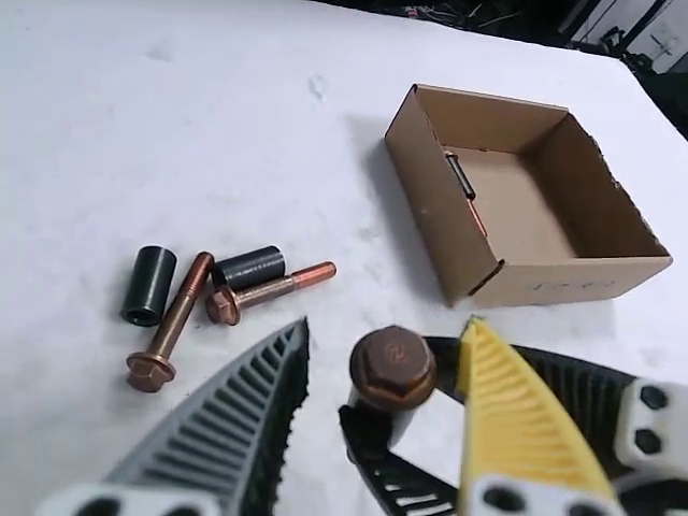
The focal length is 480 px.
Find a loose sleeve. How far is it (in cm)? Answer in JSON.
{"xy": [148, 284], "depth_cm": 21.6}
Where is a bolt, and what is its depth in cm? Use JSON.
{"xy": [173, 324], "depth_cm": 21.4}
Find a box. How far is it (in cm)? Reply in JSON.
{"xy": [430, 205], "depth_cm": 30.5}
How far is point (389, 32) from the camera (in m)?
0.451
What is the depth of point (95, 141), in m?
0.268
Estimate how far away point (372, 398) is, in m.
0.106
